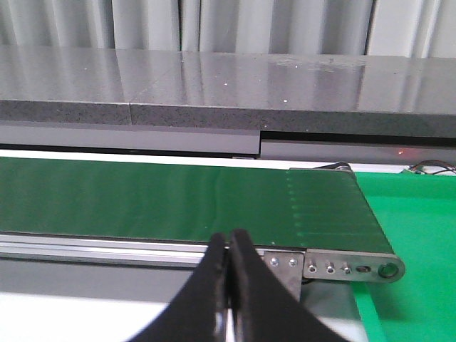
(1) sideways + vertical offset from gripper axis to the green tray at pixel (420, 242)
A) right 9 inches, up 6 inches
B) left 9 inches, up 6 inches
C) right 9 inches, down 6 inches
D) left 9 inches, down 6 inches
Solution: C
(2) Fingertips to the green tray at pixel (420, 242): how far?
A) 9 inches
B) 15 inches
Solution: B
